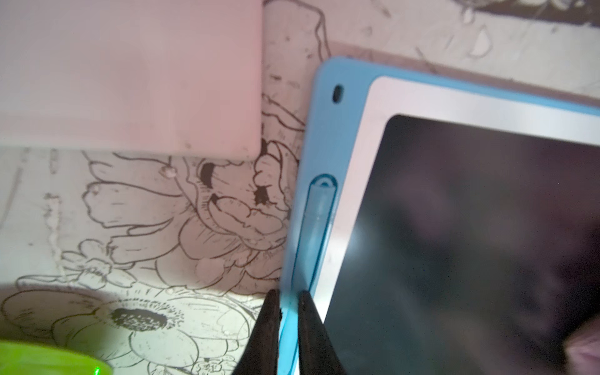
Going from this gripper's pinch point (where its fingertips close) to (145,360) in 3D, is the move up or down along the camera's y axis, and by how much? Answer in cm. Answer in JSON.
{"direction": "down", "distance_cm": 3.3}

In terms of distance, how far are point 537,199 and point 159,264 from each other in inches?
5.96

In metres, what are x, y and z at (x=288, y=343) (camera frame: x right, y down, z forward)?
(0.000, 0.072, 0.101)

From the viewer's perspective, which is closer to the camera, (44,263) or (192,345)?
(44,263)

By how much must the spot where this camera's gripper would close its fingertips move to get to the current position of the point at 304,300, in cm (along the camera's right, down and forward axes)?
(0.6, -0.6, -1.0)

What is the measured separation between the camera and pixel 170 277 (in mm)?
86

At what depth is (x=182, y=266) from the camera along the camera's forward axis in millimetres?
84

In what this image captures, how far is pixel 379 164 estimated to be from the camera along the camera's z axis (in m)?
0.071

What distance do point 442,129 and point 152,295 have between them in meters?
0.125

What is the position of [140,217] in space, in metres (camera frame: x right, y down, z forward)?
(-0.052, 0.011, 0.074)

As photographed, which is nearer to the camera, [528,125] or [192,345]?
[528,125]

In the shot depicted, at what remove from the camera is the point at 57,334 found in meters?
0.093

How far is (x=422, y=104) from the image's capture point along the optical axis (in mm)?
64

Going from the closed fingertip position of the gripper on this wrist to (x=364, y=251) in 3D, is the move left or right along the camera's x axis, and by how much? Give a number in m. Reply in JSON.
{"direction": "right", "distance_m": 0.030}

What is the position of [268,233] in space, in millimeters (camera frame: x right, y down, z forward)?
(-9, 18, 82)

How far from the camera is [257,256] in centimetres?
8.6

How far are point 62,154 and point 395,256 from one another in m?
0.121

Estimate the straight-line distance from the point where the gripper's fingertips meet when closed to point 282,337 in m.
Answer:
0.019

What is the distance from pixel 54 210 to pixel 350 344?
13.8 cm

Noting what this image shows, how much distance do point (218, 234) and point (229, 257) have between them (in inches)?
0.45

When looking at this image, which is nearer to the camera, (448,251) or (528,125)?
(528,125)

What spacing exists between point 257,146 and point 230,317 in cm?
7.9

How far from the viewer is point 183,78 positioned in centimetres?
5.8

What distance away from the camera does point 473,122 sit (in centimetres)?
6.8

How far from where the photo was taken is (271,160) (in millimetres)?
70
